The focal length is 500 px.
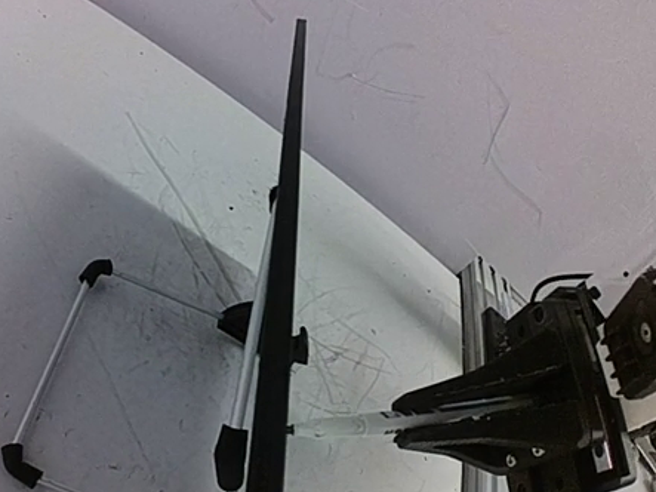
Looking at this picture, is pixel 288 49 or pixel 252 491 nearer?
pixel 252 491

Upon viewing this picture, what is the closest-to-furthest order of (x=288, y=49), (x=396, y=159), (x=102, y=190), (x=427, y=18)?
1. (x=102, y=190)
2. (x=427, y=18)
3. (x=288, y=49)
4. (x=396, y=159)

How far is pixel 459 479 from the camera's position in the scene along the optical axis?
41.8 cm

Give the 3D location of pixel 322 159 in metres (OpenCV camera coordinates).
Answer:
(-0.007, -0.118, 0.684)

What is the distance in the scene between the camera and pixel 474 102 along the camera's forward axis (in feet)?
2.00

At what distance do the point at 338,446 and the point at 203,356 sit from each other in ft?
0.40

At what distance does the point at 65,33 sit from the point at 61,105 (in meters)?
0.16

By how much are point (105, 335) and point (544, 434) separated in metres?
0.26

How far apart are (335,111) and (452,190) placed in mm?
188

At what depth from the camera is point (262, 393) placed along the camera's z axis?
86 millimetres

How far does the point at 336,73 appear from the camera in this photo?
24.58 inches

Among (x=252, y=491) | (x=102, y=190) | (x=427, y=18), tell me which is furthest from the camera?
(x=427, y=18)

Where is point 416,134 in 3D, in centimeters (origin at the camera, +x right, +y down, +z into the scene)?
(11.8, -14.6, 64.5)

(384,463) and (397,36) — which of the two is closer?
(384,463)

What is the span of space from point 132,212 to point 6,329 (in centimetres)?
15.5

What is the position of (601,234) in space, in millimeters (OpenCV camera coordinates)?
(396, -20, 658)

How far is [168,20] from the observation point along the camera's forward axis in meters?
0.62

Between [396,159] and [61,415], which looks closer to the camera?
[61,415]

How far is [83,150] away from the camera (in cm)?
38.9

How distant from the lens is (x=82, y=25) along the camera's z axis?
0.53 m

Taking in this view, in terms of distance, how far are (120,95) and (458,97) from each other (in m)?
0.40

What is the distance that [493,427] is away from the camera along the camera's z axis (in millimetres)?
199

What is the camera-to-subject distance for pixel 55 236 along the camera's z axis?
1.033ft
